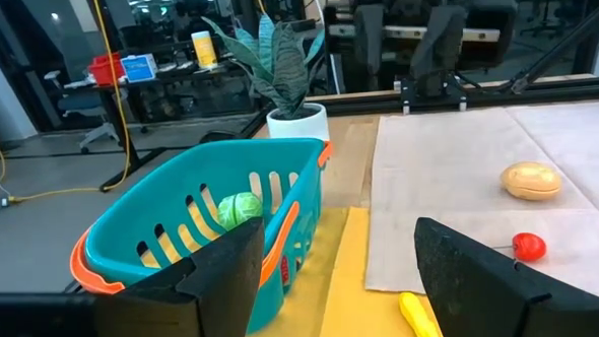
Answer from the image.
Guess how far point (539, 110) is from the lens. Report lengths in millimetres.
approx. 564 mm
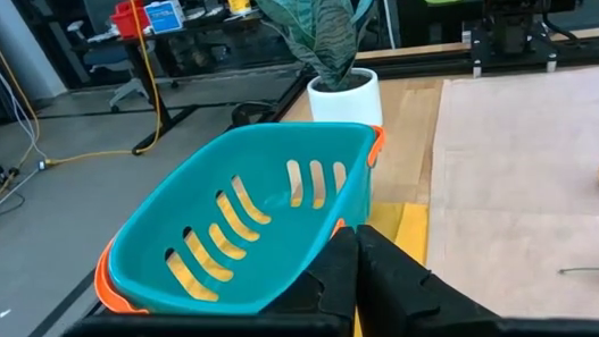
Guess how far point (74, 225) is from the lens. Report lengths in millimetres.
approx. 2120 mm
